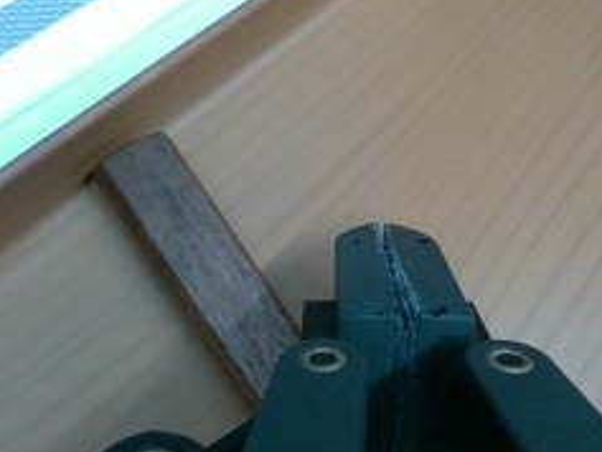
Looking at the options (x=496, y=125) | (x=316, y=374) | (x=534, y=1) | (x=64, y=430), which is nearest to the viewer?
(x=316, y=374)

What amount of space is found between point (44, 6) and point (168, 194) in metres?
0.06

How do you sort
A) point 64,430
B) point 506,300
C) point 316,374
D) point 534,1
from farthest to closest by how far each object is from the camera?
point 534,1 > point 506,300 > point 64,430 > point 316,374

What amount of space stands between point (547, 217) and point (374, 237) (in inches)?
2.35

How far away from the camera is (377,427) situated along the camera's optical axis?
0.08 meters

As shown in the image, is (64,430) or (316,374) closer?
(316,374)

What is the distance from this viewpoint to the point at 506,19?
0.16 meters

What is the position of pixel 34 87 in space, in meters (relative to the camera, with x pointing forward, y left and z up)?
(0.126, 0.059, 0.031)

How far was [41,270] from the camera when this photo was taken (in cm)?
10.5

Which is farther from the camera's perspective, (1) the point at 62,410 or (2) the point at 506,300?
(2) the point at 506,300

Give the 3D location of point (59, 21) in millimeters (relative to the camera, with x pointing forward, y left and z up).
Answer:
(135, 57, 48)

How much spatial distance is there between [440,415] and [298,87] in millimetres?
85

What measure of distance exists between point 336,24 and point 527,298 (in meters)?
0.08

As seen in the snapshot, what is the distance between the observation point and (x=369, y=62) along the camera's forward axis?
0.14 meters

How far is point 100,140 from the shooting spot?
113mm

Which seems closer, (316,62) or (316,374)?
(316,374)

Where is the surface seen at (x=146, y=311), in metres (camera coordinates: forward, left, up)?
(0.106, 0.029, -0.016)

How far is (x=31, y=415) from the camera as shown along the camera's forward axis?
0.10m

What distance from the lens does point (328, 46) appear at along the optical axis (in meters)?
0.14

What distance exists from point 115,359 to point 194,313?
0.02 meters

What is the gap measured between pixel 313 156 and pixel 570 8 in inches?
4.04

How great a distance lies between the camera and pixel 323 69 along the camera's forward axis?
13.8 cm

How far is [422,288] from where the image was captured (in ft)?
0.27
